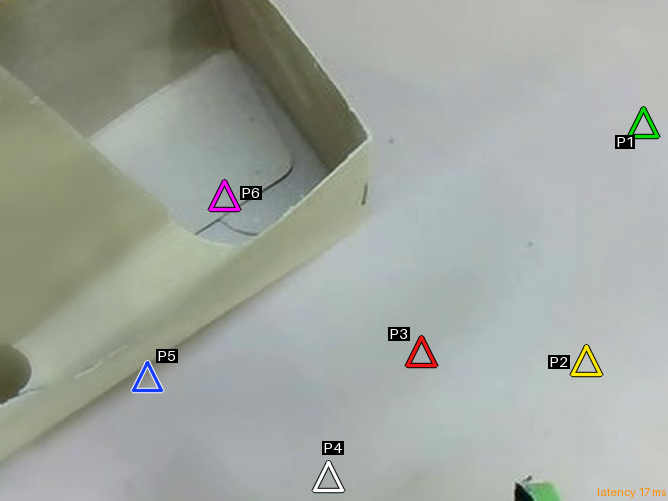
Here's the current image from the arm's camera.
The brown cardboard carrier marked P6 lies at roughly 25 centimeters from the camera.
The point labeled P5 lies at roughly 24 centimeters from the camera.
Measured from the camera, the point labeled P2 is 23 centimeters away.
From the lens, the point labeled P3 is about 24 centimeters away.
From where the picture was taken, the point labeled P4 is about 23 centimeters away.
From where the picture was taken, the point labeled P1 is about 25 centimeters away.
